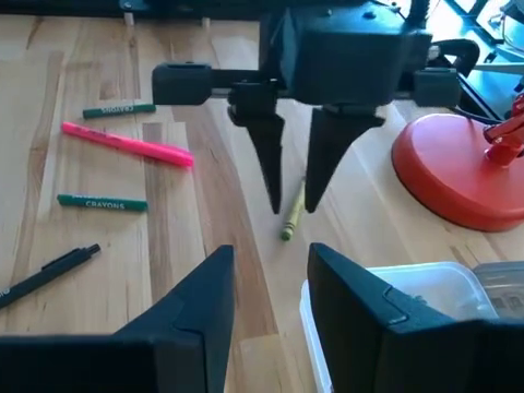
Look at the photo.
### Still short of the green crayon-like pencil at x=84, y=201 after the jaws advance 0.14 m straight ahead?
Yes.

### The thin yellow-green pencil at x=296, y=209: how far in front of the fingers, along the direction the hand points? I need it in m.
0.206 m.

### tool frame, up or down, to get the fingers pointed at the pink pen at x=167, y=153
For pointing at the pink pen at x=167, y=153, the required vertical shift in gripper coordinates is down.

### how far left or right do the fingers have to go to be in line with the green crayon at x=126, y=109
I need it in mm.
Just about 126 mm left.

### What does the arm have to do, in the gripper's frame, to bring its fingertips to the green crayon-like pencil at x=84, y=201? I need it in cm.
You'd move 13.8 cm left, 5.1 cm down and 18.3 cm forward.

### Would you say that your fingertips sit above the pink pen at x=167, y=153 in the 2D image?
No.

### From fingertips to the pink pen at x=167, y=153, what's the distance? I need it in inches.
I estimate 9.7 in.

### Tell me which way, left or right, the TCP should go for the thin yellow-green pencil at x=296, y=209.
Confirmed: right.

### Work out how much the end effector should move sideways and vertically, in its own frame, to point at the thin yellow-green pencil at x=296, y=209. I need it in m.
The alignment correction needed for the thin yellow-green pencil at x=296, y=209 in the gripper's frame is 0.045 m right and 0.067 m down.

